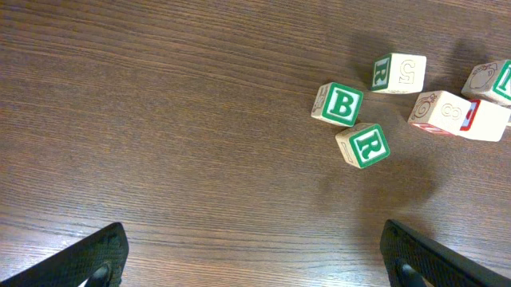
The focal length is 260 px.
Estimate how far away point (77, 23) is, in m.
0.224
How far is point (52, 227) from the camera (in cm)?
23.9
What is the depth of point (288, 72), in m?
0.239
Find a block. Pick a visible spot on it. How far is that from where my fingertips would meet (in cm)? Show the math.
Where the fingertips would meet: pixel (254, 236), depth: about 9.5 cm
Block: pixel (398, 68), depth: about 21.4 cm
Forward = object depth - fingertip depth = 21.4 - 9.5 = 11.9 cm
Right of the fingertips: about 11.8 cm
Down from the fingertips: about -9.7 cm
Distance = sqrt(forward^2 + right^2 + down^2) = sqrt(11.9^2 + 11.8^2 + (-9.7)^2) = 19.4 cm
